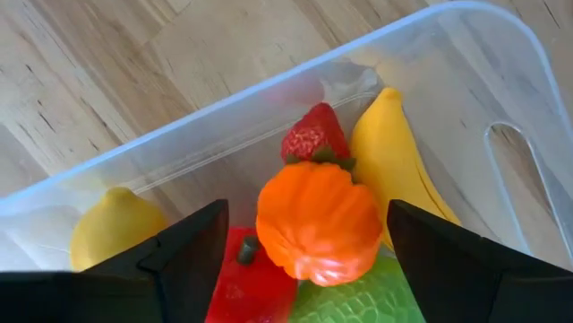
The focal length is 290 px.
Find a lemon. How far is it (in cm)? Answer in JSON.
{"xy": [124, 220], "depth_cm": 12.8}
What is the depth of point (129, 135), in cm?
15.4
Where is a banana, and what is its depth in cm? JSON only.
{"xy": [389, 169], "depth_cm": 12.2}
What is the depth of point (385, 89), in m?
0.132
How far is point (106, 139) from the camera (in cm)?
15.4
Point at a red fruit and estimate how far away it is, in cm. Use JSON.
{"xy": [315, 133], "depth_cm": 11.8}
